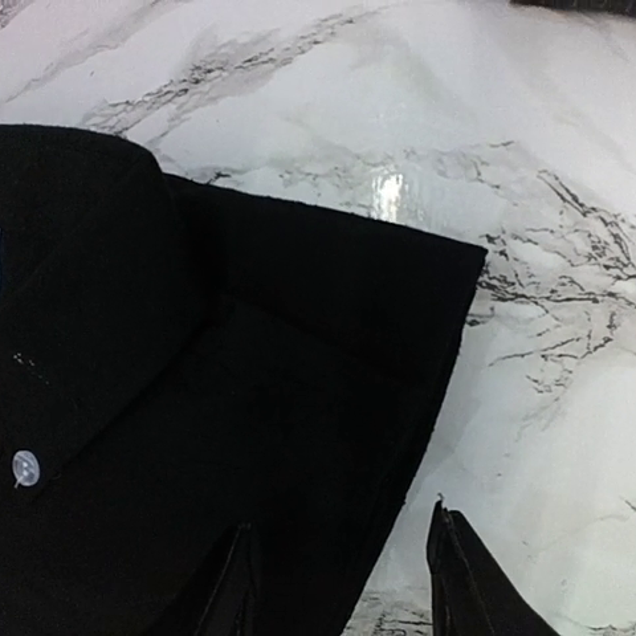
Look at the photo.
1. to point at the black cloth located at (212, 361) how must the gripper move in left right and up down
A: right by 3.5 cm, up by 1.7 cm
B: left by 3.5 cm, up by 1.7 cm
B
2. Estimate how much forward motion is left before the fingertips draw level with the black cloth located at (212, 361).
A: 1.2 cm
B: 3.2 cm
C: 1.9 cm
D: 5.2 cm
D
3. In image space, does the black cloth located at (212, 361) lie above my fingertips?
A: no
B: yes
B
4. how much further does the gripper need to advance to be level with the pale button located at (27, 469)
2.8 cm.
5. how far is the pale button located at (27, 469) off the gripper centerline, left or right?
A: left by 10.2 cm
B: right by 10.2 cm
A
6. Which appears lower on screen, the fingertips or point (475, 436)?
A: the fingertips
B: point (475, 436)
A
